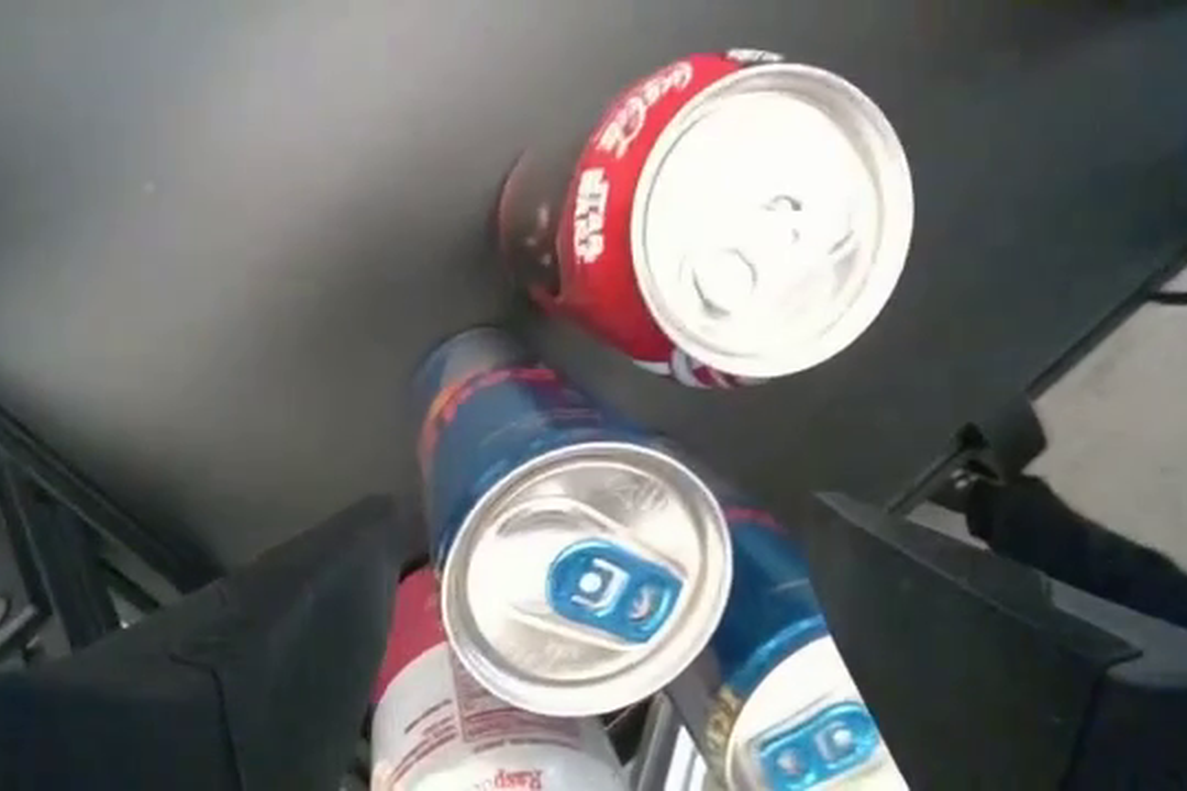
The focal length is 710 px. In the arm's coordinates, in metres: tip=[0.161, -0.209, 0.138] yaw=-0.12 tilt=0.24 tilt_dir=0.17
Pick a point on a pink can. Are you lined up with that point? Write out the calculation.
Pink can: pixel (462, 726)
Spot straight below the gripper: (572, 491)
Gap right in the picture ~ -0.018 m
Gap up in the picture ~ -0.068 m
Picture right, in the arm's axes = (cos(yaw), sin(yaw)) = (cos(-0.12), sin(-0.12)) = (0.993, -0.120)
Picture up, in the arm's axes = (-sin(yaw), cos(yaw)) = (0.120, 0.993)
Move = gap right * picture right + gap up * picture up = -0.018 * (0.993, -0.120) + (-0.068) * (0.120, 0.993) = (-0.026, -0.065) m
New position = tip + move = (0.161, -0.209) + (-0.026, -0.065) = (0.135, -0.274) m
Distance to move = sqrt((-0.026)**2 + (-0.065)**2) = 0.070 m
Lined up (within 0.02 m)? 0.070 >= 0.02, so no
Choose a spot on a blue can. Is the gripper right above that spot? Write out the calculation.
Blue can: pixel (581, 583)
Spot straight below the gripper: (572, 491)
Gap right in the picture ~ 0.001 m
Gap up in the picture ~ -0.016 m
Picture right, in the arm's axes = (cos(yaw), sin(yaw)) = (cos(-0.12), sin(-0.12)) = (0.993, -0.120)
Picture up, in the arm's axes = (-sin(yaw), cos(yaw)) = (0.120, 0.993)
Move = gap right * picture right + gap up * picture up = 0.001 * (0.993, -0.120) + (-0.016) * (0.120, 0.993) = (-0.001, -0.016) m
New position = tip + move = (0.161, -0.209) + (-0.001, -0.016) = (0.160, -0.225) m
Distance to move = sqrt((-0.001)**2 + (-0.016)**2) = 0.016 m
Lined up (within 0.02 m)? 0.016 < 0.02, so yes
